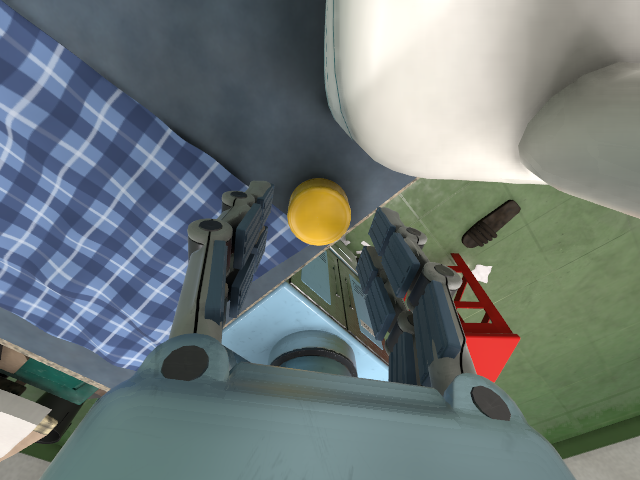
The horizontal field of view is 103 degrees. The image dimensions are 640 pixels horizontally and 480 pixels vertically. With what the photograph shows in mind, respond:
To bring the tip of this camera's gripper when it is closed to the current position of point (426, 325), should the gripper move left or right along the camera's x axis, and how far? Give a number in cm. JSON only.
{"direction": "right", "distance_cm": 3.6}

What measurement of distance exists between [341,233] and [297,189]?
0.046 m

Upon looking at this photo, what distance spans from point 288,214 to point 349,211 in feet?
0.144

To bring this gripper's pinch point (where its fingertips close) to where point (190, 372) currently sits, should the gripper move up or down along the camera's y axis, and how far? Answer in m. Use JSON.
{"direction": "down", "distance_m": 0.021}

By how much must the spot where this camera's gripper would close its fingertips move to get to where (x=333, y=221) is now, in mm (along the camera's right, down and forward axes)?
(11, -16, 38)

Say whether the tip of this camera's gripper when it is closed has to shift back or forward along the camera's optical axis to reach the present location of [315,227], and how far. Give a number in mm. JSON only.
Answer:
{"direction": "forward", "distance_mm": 40}

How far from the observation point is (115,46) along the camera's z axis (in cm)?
15.5

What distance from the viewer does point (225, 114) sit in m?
0.173

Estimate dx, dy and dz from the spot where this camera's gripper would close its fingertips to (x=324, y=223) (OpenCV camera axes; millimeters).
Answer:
(4, -14, 39)

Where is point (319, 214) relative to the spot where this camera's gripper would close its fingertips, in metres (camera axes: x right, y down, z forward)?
(0.000, -0.021, 0.036)

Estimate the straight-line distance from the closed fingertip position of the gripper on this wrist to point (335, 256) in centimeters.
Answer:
70.4

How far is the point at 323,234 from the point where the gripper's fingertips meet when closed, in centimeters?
4.4

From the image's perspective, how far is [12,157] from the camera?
0.184 m

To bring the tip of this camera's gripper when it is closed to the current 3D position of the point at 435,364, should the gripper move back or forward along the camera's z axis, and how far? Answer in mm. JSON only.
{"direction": "back", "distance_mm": 78}

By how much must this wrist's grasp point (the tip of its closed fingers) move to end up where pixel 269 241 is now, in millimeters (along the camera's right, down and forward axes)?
(-42, -1, 70)

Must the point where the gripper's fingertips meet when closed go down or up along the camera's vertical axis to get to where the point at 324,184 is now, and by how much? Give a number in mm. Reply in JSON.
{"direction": "up", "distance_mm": 41}

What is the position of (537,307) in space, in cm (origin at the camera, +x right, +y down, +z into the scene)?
(113.6, 35.3, 134.1)

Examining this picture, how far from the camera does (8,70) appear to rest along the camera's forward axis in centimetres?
15.5

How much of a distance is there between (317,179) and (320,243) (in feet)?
0.158

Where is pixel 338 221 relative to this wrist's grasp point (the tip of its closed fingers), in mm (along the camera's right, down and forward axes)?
(14, -16, 38)
